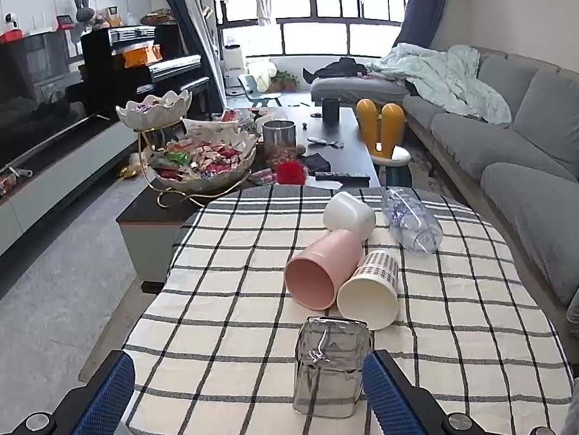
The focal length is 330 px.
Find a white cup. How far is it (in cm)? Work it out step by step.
Position in the image: (350, 218)
Opposite edges: (325, 207), (375, 224)
Size in the image = √((375 - 325)² + (224 - 207)²) = 53 px
True size ≈ 8.2 cm
Distance from the camera = focal length × true size / size in the image = 330 × 8.2 / 53 = 51.1 cm
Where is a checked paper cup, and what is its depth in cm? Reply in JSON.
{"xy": [370, 289], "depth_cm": 35.3}
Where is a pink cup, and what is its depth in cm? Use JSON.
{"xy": [320, 266], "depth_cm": 37.3}
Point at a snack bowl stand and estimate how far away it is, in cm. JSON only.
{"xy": [198, 157], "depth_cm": 84.5}
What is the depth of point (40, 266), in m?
1.420
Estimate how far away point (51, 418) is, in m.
0.067
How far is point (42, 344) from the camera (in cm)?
103.2
